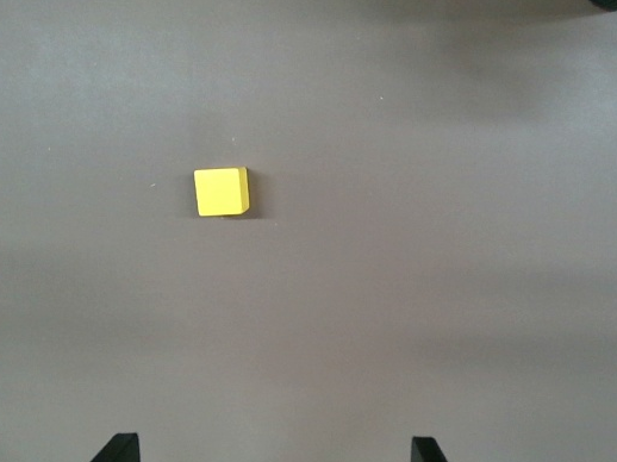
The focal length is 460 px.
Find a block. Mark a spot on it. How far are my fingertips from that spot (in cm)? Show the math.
Where the fingertips would meet: at (279, 448), depth ≈ 16.4 cm
Block: at (224, 186), depth ≈ 50.2 cm
Forward = object depth - fingertip depth = 50.2 - 16.4 = 33.8 cm
Right of the fingertips ≈ -8.3 cm
Down from the fingertips ≈ -16.2 cm
Straight-line distance = √(forward² + right² + down²) = √(33.8² + (-8.3)² + (-16.2)²) = 38.4 cm
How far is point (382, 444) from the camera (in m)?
0.64
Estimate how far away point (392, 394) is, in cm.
61.3
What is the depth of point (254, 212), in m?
0.56
